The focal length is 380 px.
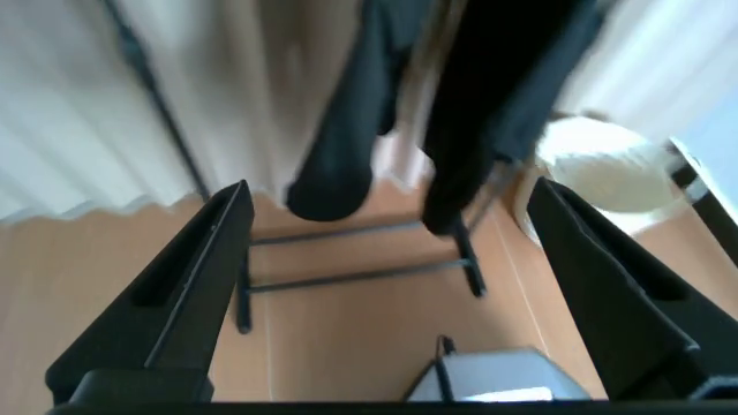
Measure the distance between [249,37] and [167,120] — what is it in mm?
289

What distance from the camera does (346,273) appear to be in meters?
1.21

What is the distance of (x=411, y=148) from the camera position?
49.66 inches

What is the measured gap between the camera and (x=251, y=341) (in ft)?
3.52

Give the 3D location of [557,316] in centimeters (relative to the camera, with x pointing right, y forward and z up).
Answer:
(61.5, 119.3, -34.8)

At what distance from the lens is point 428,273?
4.053ft

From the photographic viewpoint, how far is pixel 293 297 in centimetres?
115.6

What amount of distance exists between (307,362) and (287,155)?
599mm

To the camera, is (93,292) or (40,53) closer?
(40,53)

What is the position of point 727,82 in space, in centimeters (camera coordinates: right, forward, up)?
(118.1, 121.5, 41.1)

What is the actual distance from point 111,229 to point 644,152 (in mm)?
1789

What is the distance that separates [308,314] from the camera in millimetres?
1132

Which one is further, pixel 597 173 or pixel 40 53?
pixel 597 173

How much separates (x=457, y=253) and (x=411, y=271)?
7.20 inches

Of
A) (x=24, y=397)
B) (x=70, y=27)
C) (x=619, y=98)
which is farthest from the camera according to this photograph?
(x=619, y=98)

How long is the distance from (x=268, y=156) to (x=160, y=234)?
488mm

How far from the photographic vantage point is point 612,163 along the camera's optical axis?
130.3cm

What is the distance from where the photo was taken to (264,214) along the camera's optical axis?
1.32 m

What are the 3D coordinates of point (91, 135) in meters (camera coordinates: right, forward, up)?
(-0.745, 1.010, 0.198)

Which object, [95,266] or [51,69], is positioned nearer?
[51,69]

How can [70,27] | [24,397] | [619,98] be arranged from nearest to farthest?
[70,27] < [24,397] < [619,98]

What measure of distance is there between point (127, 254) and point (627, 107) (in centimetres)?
173.7

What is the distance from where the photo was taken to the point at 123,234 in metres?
1.24
